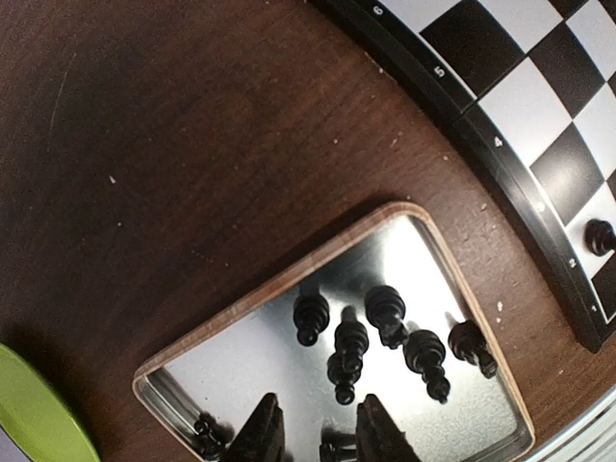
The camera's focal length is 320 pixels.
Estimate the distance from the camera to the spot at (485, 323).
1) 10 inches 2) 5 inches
2

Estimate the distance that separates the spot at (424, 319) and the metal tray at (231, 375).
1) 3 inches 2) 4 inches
2

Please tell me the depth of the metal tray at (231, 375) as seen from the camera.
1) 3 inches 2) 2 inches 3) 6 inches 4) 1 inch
3

